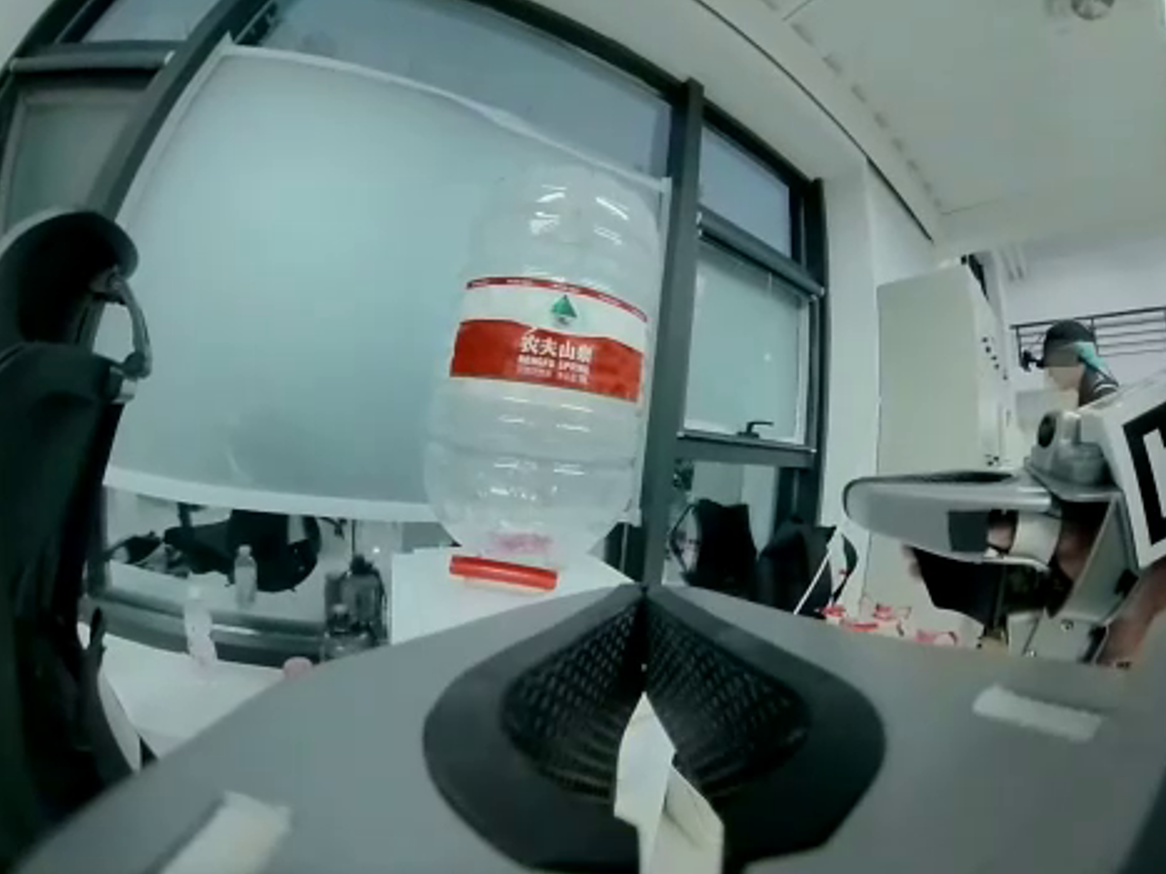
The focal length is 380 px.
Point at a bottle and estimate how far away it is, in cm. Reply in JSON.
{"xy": [530, 455], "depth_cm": 32.0}
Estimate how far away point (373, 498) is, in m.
0.781
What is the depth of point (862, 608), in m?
1.178
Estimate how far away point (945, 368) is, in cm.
121.3
